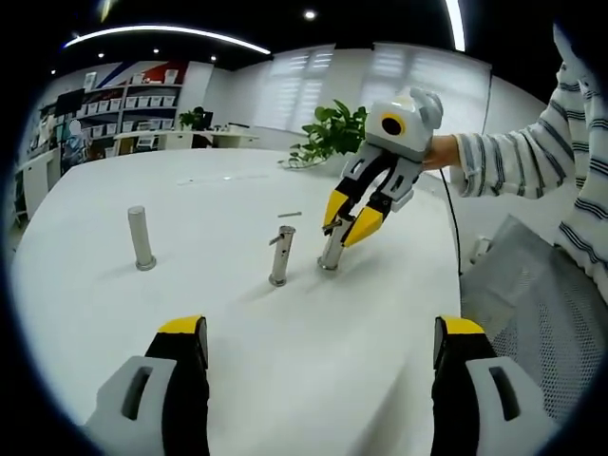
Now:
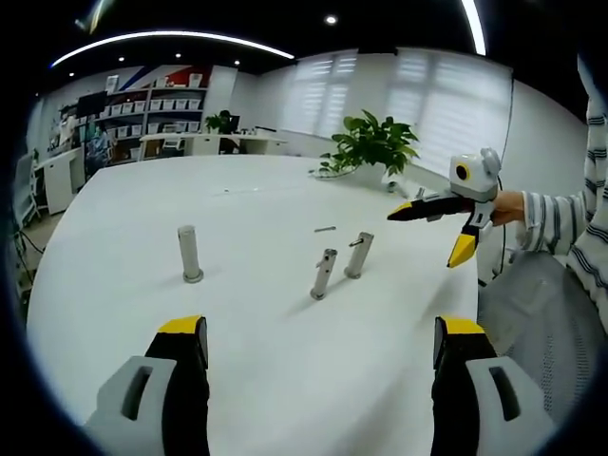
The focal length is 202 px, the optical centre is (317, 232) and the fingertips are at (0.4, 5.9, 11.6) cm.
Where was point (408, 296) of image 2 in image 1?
[381, 285]
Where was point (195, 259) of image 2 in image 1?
[147, 244]
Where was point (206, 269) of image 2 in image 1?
[159, 256]
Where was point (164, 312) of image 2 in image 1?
[115, 301]
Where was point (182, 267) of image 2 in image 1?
[134, 254]
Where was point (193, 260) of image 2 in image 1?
[144, 246]
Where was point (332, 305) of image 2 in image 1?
[294, 292]
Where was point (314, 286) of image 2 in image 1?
[273, 271]
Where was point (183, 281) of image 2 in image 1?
[135, 269]
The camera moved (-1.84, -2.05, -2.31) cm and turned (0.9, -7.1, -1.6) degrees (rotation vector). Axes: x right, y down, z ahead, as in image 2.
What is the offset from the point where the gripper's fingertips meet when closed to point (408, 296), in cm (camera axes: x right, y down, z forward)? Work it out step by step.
Match in image 1: (381, 285)
Lens distortion: too large to triangulate
Estimated depth ≈ 26.1 cm
Right of the camera ≈ 13.1 cm
Down from the camera ≈ 9.3 cm
Offset = (right, down, depth) - fingertips = (13.1, 9.3, 26.1) - (0.4, 5.9, 11.6) = (12.7, 3.4, 14.5) cm
If I closed now, would that point be between the fingertips? no
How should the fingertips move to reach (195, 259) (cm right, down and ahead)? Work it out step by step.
Match in image 1: (147, 244)
Lens distortion: too large to triangulate
Estimated depth ≈ 19.2 cm
Right of the camera ≈ -13.4 cm
Down from the camera ≈ 3.0 cm
Offset = (right, down, depth) - fingertips = (-13.4, 3.0, 19.2) - (0.4, 5.9, 11.6) = (-13.8, -2.9, 7.6) cm
If I closed now, would that point be between the fingertips? no
